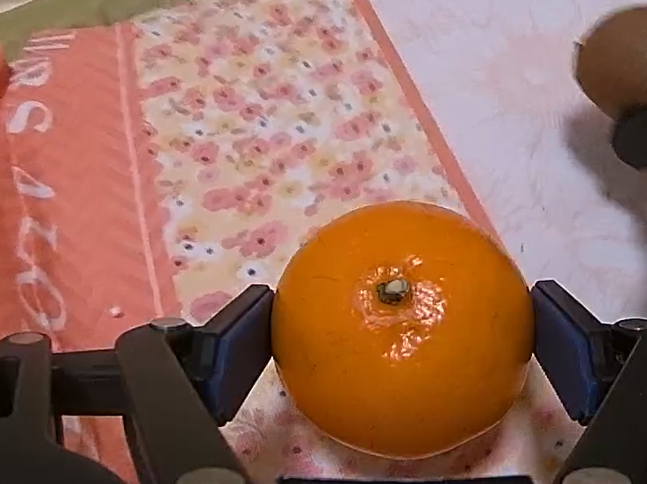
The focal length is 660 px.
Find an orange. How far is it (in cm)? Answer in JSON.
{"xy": [403, 329], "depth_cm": 12.5}
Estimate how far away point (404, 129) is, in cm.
24.9
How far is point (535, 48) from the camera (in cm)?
27.4
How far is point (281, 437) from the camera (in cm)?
17.7
